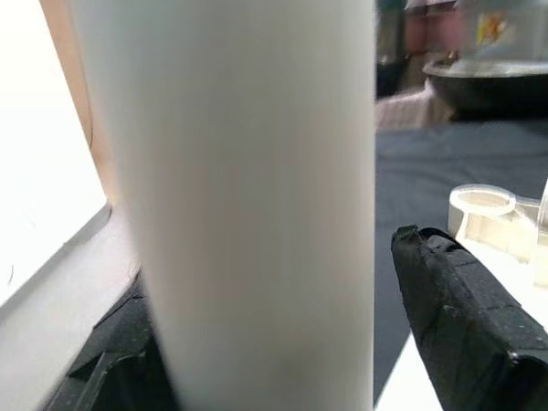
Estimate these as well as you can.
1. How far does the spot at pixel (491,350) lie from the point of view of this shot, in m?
Approx. 0.059 m
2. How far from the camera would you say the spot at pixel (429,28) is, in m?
Approx. 0.960 m
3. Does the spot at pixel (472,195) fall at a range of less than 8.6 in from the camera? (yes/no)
No
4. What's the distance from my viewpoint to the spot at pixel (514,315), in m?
Approx. 0.062 m
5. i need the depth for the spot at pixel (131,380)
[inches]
Approx. 2.4 in
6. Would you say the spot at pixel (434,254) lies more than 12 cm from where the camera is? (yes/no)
No
